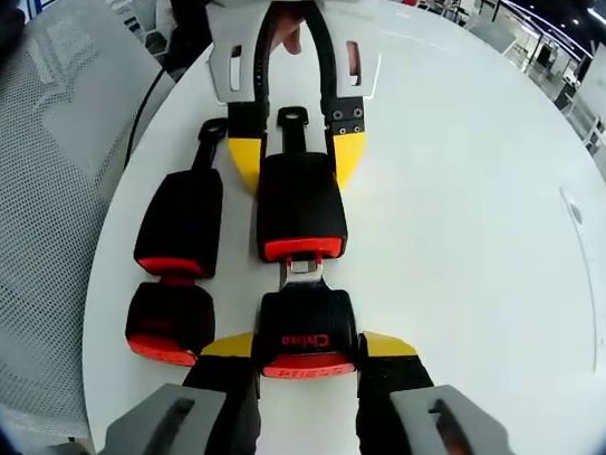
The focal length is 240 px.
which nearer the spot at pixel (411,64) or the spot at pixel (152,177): the spot at pixel (152,177)
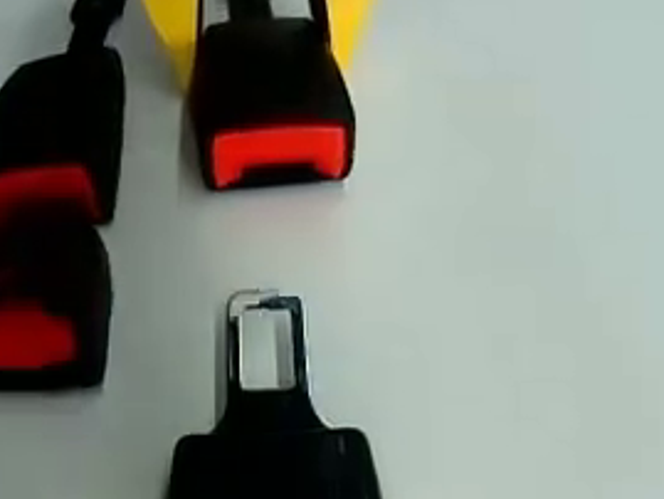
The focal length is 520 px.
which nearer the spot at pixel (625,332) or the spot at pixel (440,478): the spot at pixel (440,478)
